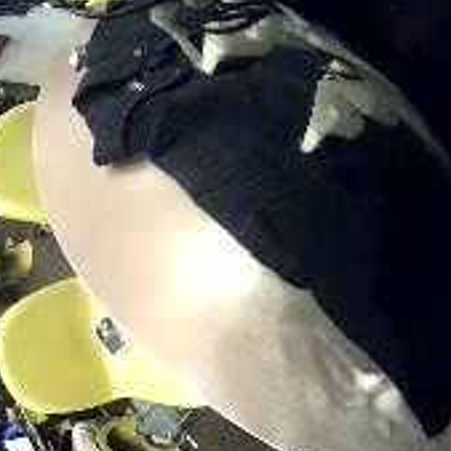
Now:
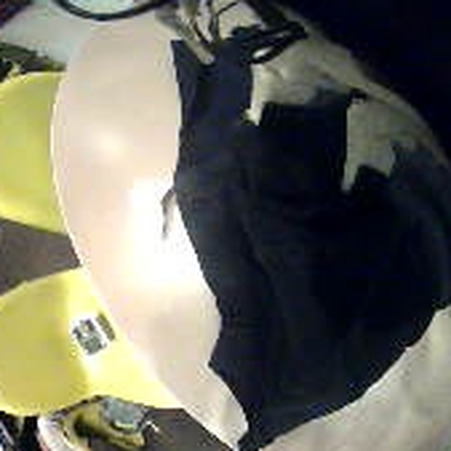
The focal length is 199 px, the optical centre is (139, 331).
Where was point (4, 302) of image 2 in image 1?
[26, 304]
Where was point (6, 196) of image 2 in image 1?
[14, 200]
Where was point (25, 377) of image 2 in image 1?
[47, 375]
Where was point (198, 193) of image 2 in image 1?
[98, 120]
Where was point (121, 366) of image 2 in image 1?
[143, 367]
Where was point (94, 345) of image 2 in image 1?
[115, 344]
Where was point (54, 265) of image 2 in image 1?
hidden
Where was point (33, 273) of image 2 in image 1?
hidden
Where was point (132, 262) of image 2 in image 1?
[77, 203]
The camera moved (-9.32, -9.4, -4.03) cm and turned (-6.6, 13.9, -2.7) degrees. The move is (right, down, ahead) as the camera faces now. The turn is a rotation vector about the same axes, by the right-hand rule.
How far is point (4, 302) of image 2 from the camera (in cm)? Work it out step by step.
Match in image 1: (26, 304)
Lens distortion: too large to triangulate
Depth by eye ≈ 53.6 cm
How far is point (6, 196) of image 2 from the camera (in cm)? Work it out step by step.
Match in image 1: (14, 200)
Lens distortion: too large to triangulate
Depth by eye ≈ 27.7 cm
